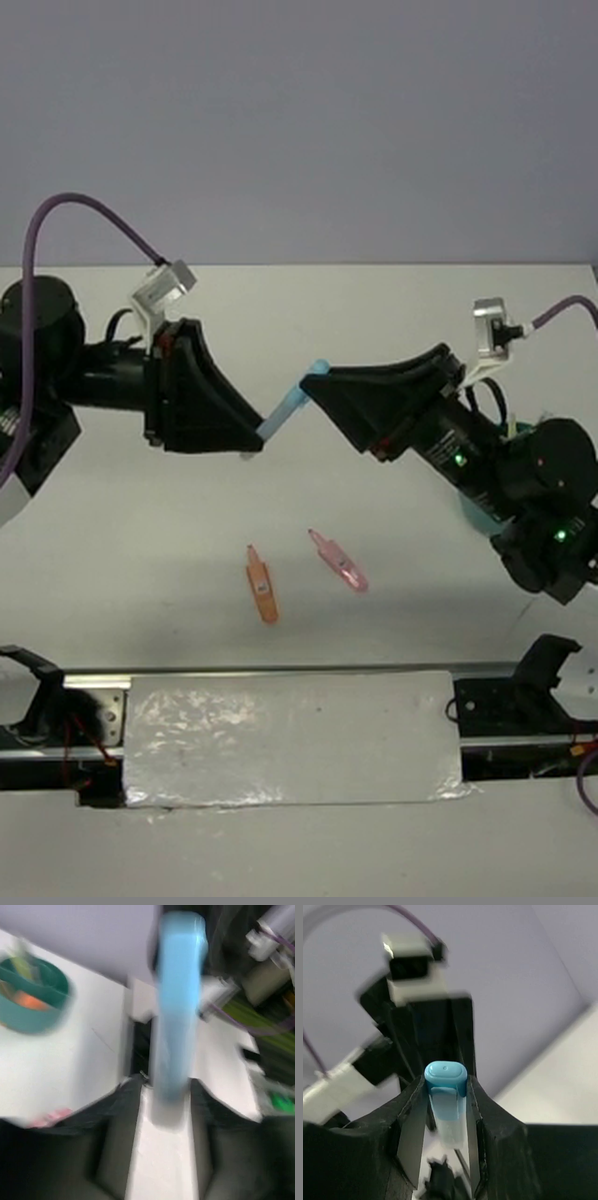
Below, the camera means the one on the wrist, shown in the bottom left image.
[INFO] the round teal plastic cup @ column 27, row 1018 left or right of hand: left
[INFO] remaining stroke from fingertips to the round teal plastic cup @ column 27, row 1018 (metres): 0.255
